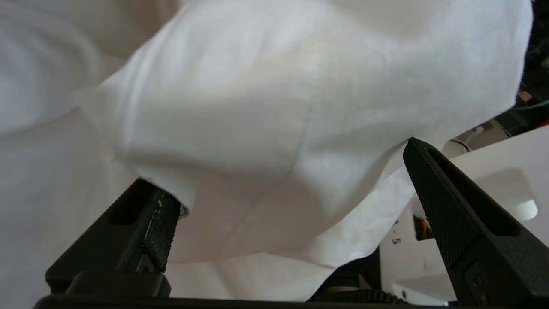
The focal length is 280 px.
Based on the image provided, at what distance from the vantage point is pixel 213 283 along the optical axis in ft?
0.779

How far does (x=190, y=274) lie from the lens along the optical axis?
0.214 meters

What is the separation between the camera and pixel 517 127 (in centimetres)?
55.2

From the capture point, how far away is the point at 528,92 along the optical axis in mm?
496

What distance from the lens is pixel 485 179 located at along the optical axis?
0.331 meters

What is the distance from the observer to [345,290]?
40.0 centimetres

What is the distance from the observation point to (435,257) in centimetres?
34.5
